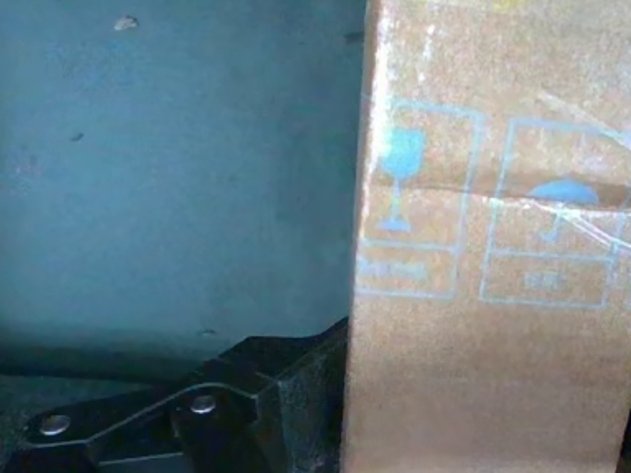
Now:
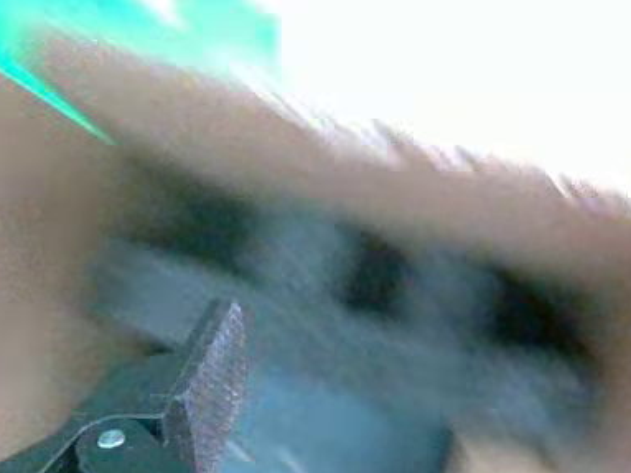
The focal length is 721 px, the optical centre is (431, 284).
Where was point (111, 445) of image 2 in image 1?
on the gripper
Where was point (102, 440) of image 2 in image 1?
on the gripper
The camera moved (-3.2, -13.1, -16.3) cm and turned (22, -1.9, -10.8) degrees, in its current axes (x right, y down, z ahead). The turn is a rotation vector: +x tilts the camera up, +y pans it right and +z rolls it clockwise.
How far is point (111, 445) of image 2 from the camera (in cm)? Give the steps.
Match in image 1: it moves with the camera, so can't triangulate
Estimated depth ≈ 9.9 cm
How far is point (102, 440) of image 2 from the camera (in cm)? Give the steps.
Match in image 1: it moves with the camera, so can't triangulate
Estimated depth ≈ 10.1 cm
